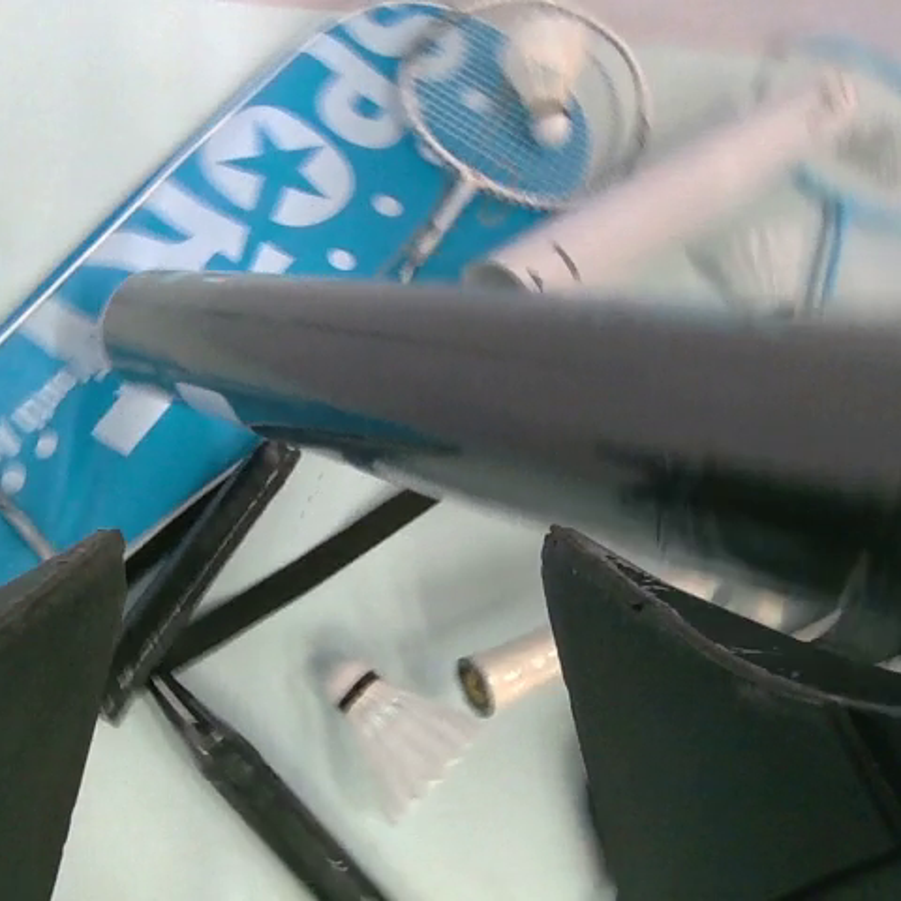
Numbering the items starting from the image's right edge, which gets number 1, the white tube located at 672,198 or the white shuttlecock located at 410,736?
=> The white tube.
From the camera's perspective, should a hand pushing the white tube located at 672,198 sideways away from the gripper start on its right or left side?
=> Left.
